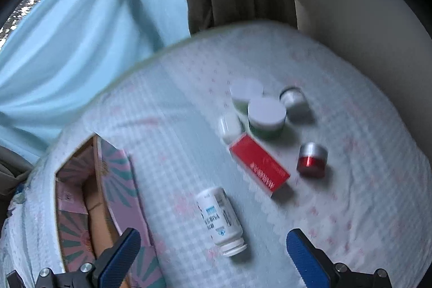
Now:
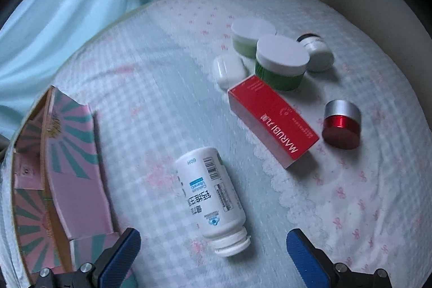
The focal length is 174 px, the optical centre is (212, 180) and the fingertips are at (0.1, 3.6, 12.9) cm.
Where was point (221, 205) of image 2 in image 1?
[226, 222]
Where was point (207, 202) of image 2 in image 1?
[217, 221]
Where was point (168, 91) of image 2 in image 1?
[187, 143]
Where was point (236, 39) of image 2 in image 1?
[234, 99]
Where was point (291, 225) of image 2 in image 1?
[276, 236]
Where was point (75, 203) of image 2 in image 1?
[126, 223]
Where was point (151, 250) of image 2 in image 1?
[178, 257]
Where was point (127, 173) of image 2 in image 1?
[160, 204]
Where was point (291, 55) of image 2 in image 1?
[272, 114]
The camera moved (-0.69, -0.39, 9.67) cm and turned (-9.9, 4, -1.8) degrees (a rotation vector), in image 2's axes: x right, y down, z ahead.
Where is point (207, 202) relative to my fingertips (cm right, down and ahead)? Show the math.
In image 1: (217, 221)
Lens distortion: too large to triangulate
Depth ≈ 15.2 cm
Right of the camera = (x - centre x) * depth / focal length = (207 - 212) * 15.2 / 174 = -0.4 cm
Down from the camera = (y - centre y) * depth / focal length = (202 - 180) * 15.2 / 174 = 1.9 cm
Offset = (right, down, depth) - fingertips = (-0.4, 1.9, 15.2) - (0.1, 3.6, 12.9) = (-0.5, -1.7, 2.3) cm
Is that point where the fingertips would close? no
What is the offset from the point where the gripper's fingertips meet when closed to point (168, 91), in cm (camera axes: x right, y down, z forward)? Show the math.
In image 1: (187, 143)
Lens distortion: too large to triangulate
Depth ≈ 21.7 cm
Right of the camera ≈ -6.2 cm
Down from the camera ≈ -12.7 cm
Offset = (right, down, depth) - fingertips = (-6.2, -12.7, 21.7) - (0.1, 3.6, 12.9) = (-6.3, -16.3, 8.8) cm
Is that point where the fingertips would close? no
